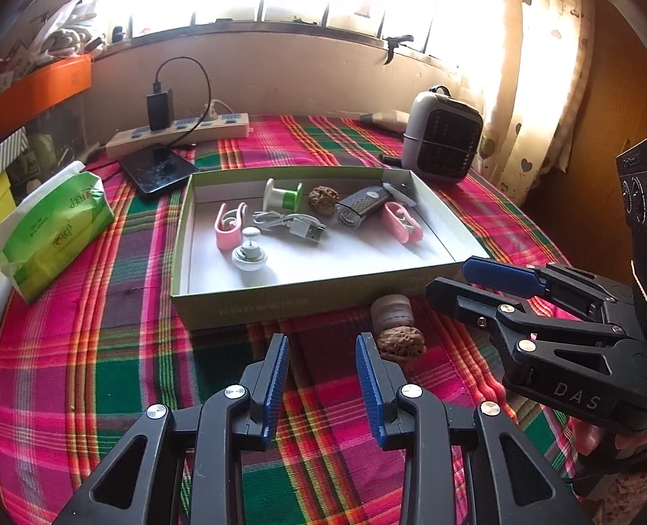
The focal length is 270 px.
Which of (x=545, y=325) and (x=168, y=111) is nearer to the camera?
(x=545, y=325)

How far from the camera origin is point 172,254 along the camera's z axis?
193 millimetres

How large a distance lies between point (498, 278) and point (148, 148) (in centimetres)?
45.6

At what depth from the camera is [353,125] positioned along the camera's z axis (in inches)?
20.60

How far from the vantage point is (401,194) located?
262 mm

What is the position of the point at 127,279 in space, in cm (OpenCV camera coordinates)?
(-15.5, 1.2, 16.7)

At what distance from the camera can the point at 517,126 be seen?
61.2cm

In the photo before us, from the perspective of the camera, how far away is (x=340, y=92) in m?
0.531

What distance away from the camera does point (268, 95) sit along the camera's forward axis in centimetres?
49.0

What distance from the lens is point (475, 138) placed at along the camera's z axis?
0.312 m

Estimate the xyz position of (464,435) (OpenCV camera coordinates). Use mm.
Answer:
(43, 52, 60)

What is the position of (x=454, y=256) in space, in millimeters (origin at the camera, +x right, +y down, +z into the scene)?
(130, -7, 241)

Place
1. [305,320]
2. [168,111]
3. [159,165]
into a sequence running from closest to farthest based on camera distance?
[305,320], [159,165], [168,111]

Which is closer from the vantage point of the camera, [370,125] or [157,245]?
[157,245]

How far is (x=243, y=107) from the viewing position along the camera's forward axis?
1.602ft

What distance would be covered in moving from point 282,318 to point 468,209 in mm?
304

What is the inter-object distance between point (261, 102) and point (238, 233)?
0.450 m

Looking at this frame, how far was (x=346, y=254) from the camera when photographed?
0.727ft

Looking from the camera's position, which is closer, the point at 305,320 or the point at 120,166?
the point at 305,320

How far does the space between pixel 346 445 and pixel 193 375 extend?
0.097m

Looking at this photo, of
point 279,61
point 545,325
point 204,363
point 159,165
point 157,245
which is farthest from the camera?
point 279,61

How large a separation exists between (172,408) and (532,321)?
0.605 ft

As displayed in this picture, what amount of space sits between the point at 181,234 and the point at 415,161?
0.311m
